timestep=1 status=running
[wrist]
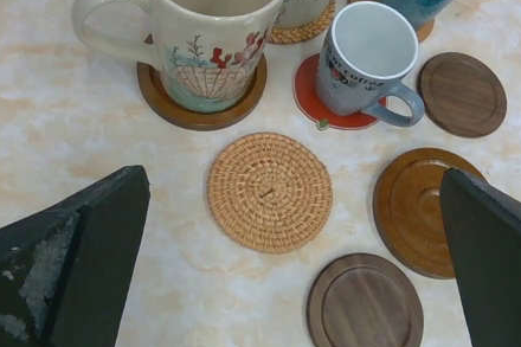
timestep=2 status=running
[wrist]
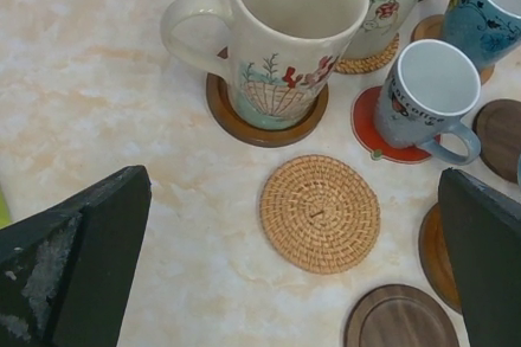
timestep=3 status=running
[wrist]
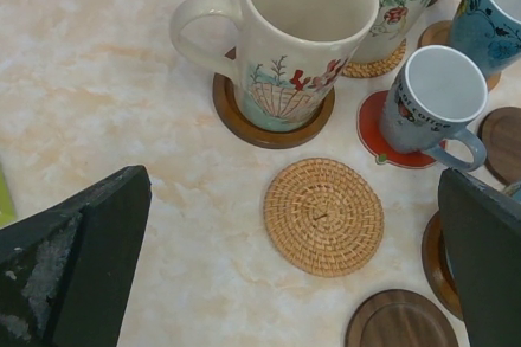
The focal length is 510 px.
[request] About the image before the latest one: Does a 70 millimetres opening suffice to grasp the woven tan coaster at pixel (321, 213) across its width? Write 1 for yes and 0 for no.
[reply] 0
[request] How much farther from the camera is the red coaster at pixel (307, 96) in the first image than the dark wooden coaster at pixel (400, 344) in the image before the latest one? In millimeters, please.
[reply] 73 millimetres.
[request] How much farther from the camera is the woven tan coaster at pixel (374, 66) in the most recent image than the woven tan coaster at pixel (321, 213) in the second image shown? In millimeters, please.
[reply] 80 millimetres.
